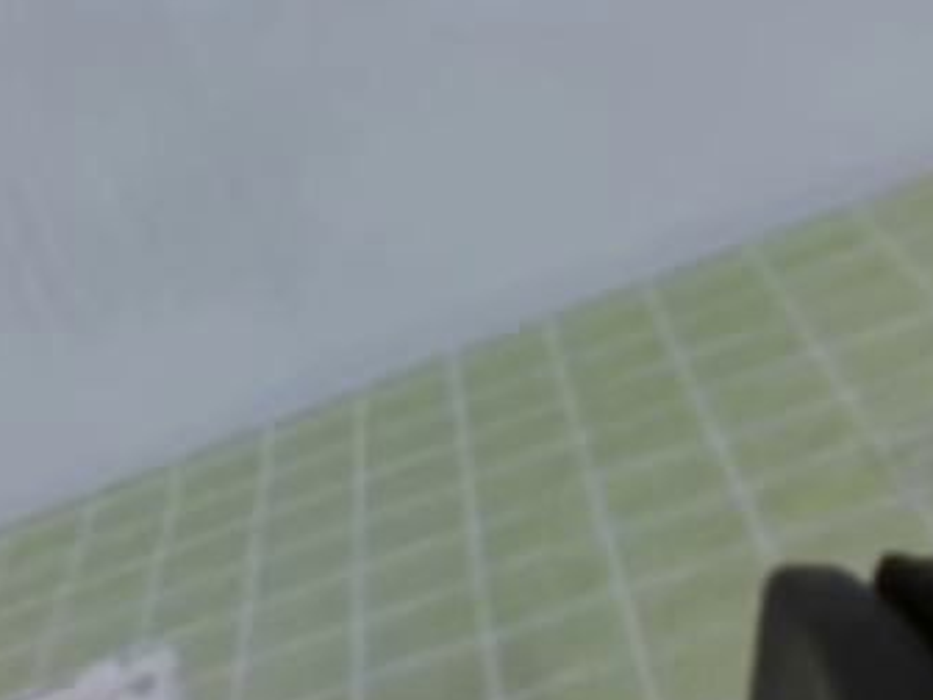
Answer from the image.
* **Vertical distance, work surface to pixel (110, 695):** 0.07 m
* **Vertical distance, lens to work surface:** 0.28 m
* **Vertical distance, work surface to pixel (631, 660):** 0.00 m
